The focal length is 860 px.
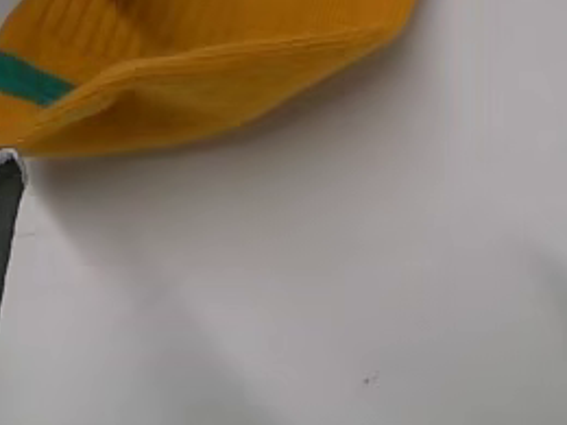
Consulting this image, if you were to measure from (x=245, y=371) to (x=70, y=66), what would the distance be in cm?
7.0

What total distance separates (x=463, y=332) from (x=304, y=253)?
0.109ft

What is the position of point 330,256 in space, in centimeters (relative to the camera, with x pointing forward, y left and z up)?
(17.0, -0.9, -0.8)

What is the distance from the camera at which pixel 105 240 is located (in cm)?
17.0

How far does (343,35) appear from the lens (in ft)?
0.515

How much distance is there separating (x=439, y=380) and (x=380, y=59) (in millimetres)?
67

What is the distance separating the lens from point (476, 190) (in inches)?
6.86

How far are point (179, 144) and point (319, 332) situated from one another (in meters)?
0.047

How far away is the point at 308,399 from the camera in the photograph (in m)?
0.162

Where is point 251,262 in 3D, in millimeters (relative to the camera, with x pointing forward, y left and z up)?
(169, 6, -9)

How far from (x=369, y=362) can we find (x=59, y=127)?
0.235 feet

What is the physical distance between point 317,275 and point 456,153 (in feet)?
0.126

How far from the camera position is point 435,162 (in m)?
0.176

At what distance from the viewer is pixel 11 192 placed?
99 millimetres

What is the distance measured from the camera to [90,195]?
173 millimetres

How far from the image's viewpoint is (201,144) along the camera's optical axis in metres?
0.176

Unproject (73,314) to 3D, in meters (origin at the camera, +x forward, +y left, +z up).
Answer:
(0.165, 0.040, -0.019)

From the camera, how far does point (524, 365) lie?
0.539 ft
